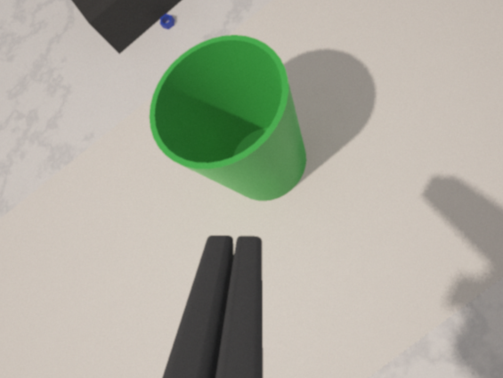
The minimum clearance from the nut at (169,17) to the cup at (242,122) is 5 inches.
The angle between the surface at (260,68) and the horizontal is 82°.
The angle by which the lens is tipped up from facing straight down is 28°.
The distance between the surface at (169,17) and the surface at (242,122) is 5 inches.
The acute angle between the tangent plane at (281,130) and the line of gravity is 8°.
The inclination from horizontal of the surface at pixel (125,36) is 90°.
